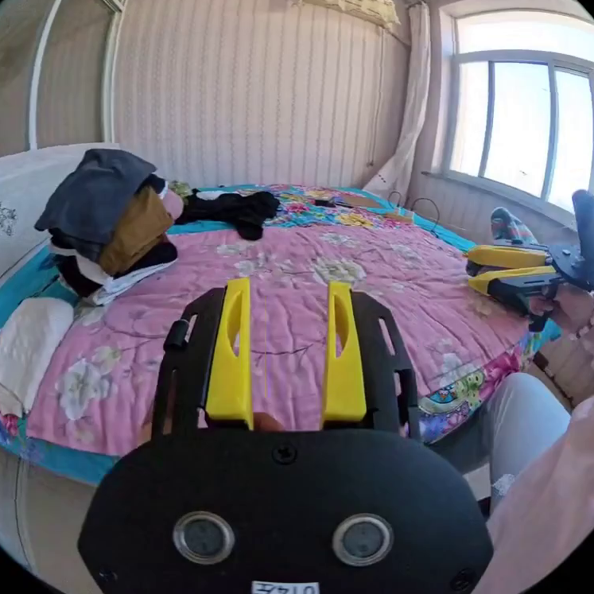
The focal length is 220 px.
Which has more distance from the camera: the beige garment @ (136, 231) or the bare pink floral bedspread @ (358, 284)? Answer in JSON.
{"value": "bare pink floral bedspread"}
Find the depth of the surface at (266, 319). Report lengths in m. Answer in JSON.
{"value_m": 0.560}
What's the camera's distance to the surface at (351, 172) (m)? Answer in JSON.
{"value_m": 2.347}
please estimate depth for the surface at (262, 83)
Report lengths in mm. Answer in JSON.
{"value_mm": 1563}
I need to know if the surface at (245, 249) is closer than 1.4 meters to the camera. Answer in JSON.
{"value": true}
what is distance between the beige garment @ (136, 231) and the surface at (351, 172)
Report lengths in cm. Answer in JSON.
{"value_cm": 250.0}
